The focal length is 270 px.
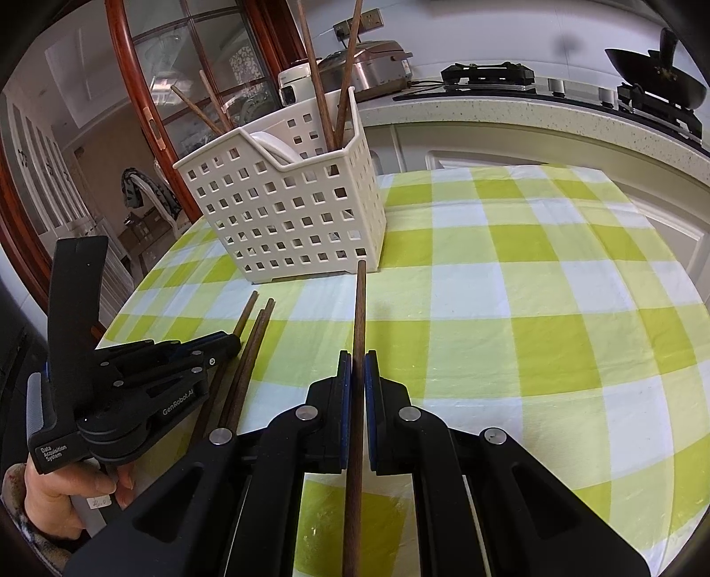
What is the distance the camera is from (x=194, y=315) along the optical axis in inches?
10.56

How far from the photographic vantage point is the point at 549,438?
0.102 meters

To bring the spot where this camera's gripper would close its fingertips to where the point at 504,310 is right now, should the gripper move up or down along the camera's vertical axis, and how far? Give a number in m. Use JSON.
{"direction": "up", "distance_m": 0.025}

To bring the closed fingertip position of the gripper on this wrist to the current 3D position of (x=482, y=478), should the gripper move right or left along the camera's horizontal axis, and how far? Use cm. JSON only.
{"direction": "right", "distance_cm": 3.3}

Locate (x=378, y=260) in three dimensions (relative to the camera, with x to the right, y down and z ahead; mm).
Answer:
(18, -28, 228)

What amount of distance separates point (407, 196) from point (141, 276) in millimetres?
3651

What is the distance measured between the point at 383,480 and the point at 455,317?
11.3cm

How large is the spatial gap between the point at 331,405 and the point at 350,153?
152 millimetres

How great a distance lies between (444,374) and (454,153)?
450 millimetres

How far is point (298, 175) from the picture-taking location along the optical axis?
174 millimetres

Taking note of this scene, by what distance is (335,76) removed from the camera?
2.088ft

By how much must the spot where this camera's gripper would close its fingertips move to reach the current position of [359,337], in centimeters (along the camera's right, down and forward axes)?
(0.0, -1.4, 1.1)

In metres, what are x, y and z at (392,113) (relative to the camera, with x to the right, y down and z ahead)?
(0.067, -0.341, 0.435)

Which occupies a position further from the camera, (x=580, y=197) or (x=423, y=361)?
(x=580, y=197)

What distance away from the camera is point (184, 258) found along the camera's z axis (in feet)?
1.323

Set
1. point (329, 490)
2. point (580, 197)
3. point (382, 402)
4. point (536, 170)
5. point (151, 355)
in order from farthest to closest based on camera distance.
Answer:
point (536, 170) > point (580, 197) > point (151, 355) > point (329, 490) > point (382, 402)

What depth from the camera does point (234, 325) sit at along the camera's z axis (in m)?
0.235

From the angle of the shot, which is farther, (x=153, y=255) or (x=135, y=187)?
(x=153, y=255)

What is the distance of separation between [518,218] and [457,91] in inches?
16.94

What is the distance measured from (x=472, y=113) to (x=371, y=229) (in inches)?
12.76

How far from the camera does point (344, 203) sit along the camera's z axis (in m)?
0.186

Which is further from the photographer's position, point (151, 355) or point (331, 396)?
point (151, 355)

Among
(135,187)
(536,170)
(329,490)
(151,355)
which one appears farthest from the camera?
(135,187)

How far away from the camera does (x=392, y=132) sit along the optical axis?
490 mm

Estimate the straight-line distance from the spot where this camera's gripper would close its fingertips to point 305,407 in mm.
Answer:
52

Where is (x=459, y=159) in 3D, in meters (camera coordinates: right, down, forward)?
(0.195, -0.254, 0.450)

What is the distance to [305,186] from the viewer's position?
18.0cm
